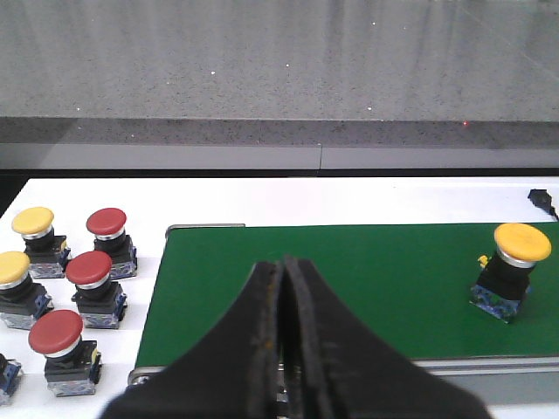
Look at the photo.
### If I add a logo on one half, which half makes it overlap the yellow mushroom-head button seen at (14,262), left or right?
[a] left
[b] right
[a] left

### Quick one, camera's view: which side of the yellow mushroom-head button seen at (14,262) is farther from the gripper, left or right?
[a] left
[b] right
[a] left

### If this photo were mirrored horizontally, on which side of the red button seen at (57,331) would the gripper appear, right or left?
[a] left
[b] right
[a] left

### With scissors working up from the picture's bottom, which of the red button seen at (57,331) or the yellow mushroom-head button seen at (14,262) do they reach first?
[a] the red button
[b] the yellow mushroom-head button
[a] the red button

